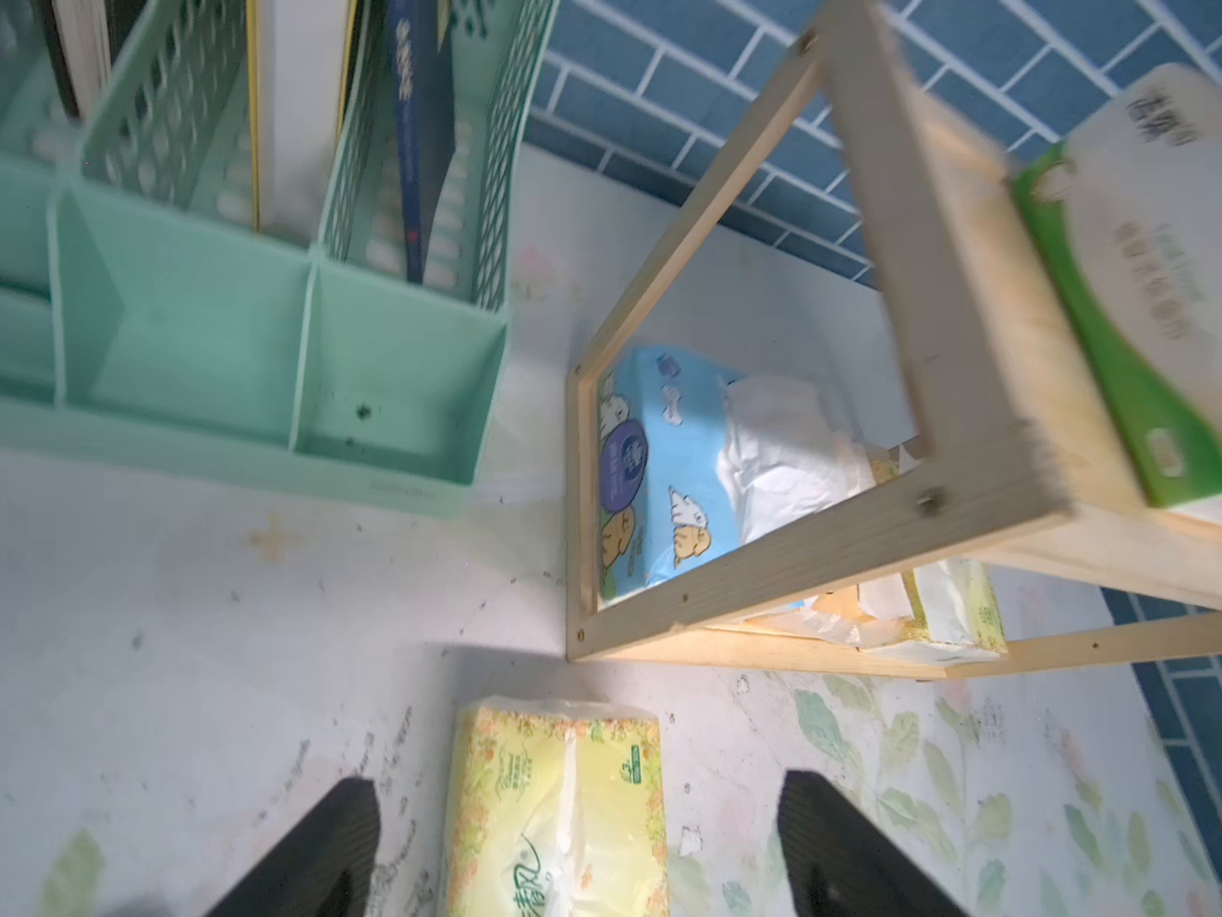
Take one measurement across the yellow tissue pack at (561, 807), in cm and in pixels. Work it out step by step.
Actual size ≈ 9.8 cm
Opposite edges: (447, 807), (663, 807)
Size in pixels = 663 - 447 = 216 px
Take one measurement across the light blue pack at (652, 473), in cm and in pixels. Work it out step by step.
Actual size ≈ 6.7 cm
Opposite edges: (598, 473), (717, 475)
Size in pixels = sqrt((717 - 598)^2 + (475 - 473)^2) = 119 px
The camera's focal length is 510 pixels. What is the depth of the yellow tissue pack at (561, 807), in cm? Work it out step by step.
Depth = focal length * actual size / size in pixels = 510 * 9.8 / 216 = 23.1 cm
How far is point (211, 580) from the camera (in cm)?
23.3
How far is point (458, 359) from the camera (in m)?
0.262
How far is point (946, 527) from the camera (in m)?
0.115
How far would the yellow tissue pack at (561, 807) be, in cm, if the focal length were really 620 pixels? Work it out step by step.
Depth = focal length * actual size / size in pixels = 620 * 9.8 / 216 = 28.1 cm
